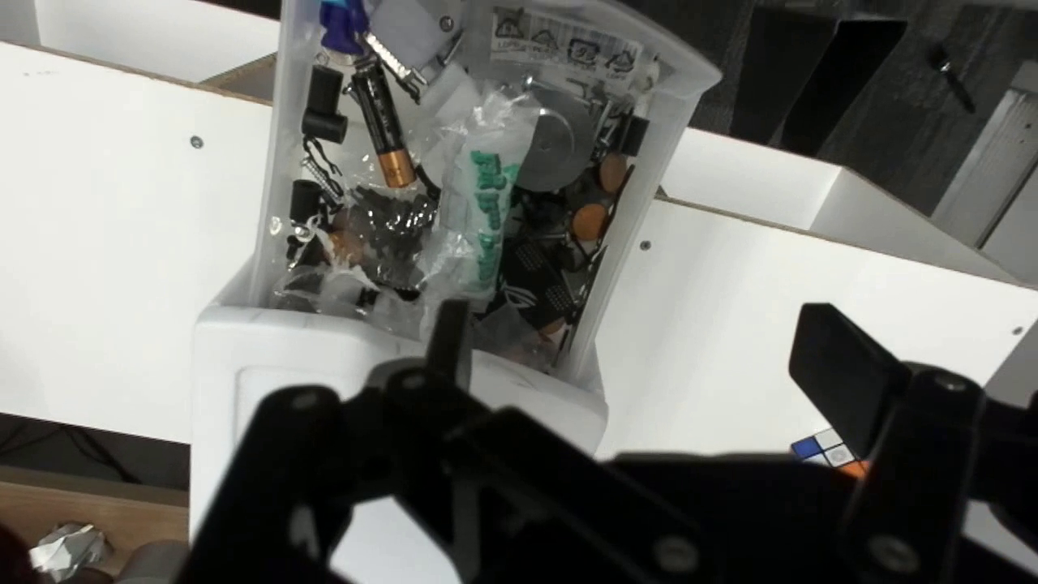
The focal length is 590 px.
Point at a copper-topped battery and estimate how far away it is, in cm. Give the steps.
Pixel: (382, 121)
Endpoints: (363, 65), (404, 185)
Span in the image = sqrt((404 - 363)**2 + (185 - 65)**2) = 127 px
Real span ~ 5.1 cm
Depth = focal length * real span / span in the image = 590 * 5.1 / 127 = 23.7 cm
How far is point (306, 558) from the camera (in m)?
0.076
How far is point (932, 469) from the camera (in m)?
0.084
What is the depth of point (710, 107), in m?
1.152
